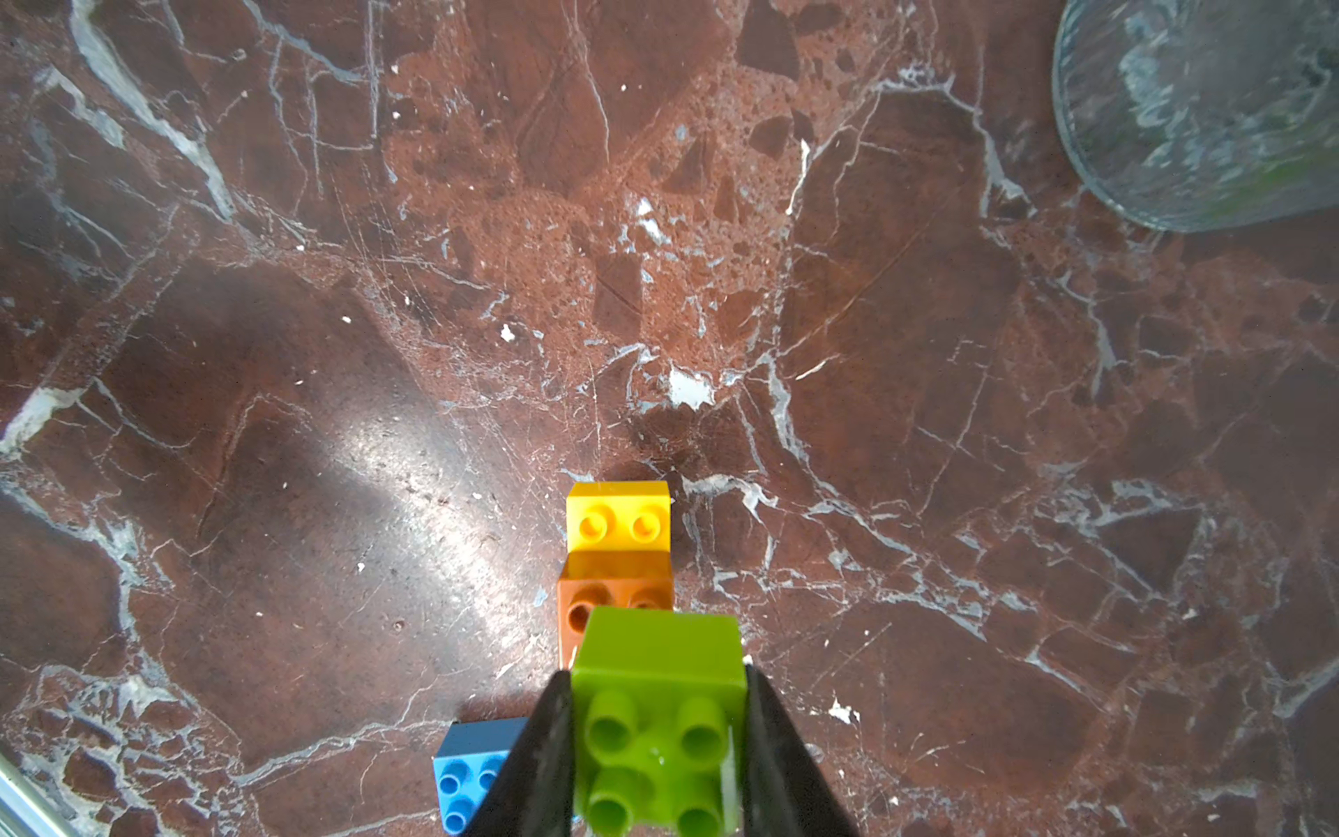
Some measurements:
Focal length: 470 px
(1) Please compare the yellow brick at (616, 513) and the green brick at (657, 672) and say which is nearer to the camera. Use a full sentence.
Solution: The yellow brick at (616, 513) and the green brick at (657, 672) differ in depth, and the closer of them is the green brick.
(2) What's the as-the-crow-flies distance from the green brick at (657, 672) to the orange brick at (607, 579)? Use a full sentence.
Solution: The segment joining the green brick at (657, 672) and the orange brick at (607, 579) has a length of 5cm.
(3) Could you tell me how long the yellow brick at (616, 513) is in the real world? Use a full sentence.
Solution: The longest visible dimension of the yellow brick at (616, 513) is 3cm.
